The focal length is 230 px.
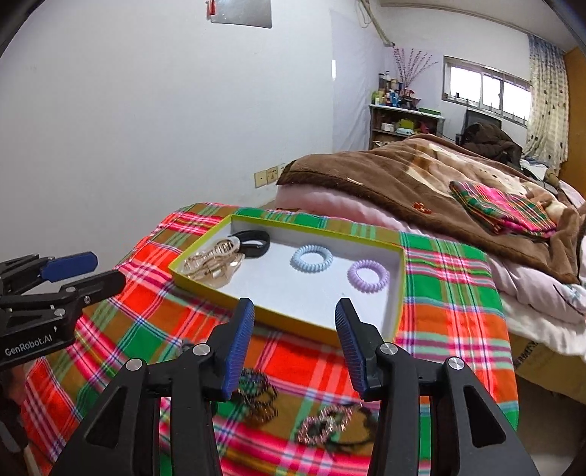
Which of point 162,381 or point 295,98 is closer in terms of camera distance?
point 162,381

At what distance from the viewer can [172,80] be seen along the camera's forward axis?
71.8 cm

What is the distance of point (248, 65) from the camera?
3.082ft

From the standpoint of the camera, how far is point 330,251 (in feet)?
1.091

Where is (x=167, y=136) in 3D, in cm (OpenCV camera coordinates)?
(-53.0, -43.2, 82.0)

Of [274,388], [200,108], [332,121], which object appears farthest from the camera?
[332,121]

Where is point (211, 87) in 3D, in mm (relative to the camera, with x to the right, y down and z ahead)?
(-371, -698, 867)

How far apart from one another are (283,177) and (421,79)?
234.3 cm

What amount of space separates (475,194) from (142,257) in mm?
887

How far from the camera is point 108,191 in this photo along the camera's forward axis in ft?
2.300

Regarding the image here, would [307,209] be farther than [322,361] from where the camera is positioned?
Yes

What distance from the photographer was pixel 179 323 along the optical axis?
0.774 feet

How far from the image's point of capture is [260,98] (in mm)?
1092

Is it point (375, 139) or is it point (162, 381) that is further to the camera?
point (375, 139)

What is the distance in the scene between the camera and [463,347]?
184 mm

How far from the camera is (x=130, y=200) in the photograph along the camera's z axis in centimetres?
79.4

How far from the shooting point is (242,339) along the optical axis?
9.0 centimetres

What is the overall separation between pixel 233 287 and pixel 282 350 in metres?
0.111

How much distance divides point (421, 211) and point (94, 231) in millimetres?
1128

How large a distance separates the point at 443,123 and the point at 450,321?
2.514 metres

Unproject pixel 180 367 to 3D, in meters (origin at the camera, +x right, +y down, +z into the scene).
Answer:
(-0.038, 0.043, 0.063)

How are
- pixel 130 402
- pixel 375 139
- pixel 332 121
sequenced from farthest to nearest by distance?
pixel 375 139 → pixel 332 121 → pixel 130 402

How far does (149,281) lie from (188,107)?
0.874 m
